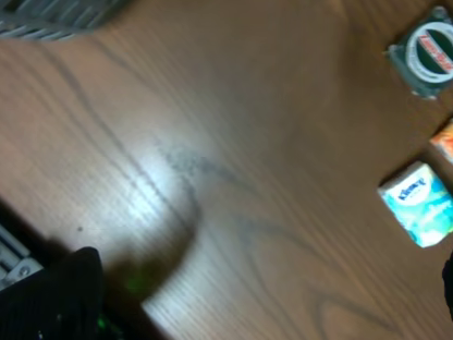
To aim at the round packet near (432, 51), where should the TCP go, across and up or down, in cm?
15.0 to the right / 0.6 up

How far does the arm still need to advance before the fingertips are even with the round packet near (432, 51), in cm? Digits only.
25.9

